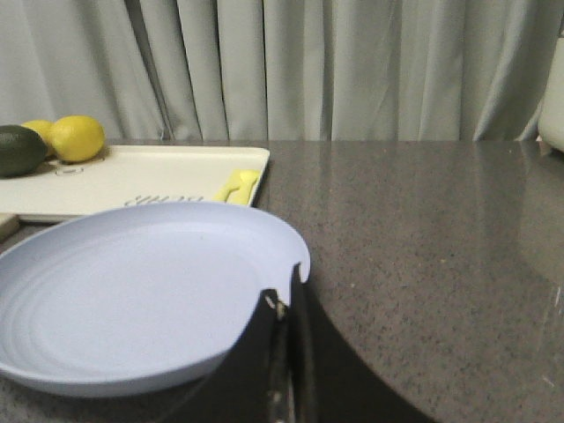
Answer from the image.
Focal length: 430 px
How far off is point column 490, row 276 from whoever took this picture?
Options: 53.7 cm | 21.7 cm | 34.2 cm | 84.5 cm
34.2 cm
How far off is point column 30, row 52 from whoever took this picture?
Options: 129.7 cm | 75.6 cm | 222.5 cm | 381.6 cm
75.6 cm
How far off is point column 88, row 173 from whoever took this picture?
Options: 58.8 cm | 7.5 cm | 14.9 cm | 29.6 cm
58.8 cm
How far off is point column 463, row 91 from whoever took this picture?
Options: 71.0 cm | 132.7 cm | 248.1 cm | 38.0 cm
71.0 cm
